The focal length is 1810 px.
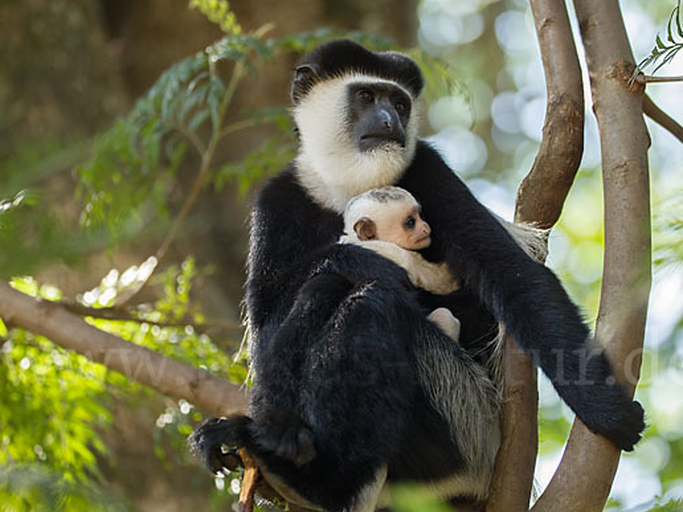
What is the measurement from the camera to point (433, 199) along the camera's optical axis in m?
6.06

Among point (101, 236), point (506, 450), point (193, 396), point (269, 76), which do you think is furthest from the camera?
point (269, 76)

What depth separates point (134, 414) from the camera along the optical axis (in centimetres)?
908

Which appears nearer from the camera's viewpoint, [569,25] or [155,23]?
[569,25]

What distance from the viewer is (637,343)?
4388 millimetres

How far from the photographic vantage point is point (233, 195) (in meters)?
11.8

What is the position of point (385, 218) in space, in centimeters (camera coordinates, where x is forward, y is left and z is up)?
(579, -14, 12)

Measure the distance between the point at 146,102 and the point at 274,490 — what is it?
10.7ft

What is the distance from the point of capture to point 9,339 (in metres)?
7.66

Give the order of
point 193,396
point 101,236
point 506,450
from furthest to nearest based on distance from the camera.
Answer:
point 193,396 > point 506,450 > point 101,236

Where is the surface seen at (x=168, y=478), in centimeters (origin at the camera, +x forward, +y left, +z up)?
(894, 85, -110)

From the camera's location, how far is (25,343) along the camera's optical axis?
7.67 meters

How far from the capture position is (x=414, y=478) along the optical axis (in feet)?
17.6

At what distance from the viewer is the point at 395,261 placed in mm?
5648

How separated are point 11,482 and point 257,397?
3.57 meters

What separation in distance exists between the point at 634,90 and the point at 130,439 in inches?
184

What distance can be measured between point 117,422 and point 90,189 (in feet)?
5.04

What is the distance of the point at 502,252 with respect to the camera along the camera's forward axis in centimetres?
540

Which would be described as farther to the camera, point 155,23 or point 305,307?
point 155,23

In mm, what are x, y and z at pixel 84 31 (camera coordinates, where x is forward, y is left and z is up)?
(10567, 1500, 1311)

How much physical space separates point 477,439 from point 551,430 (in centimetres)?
369

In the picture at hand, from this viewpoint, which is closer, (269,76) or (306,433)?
(306,433)

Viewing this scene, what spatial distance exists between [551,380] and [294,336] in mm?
907
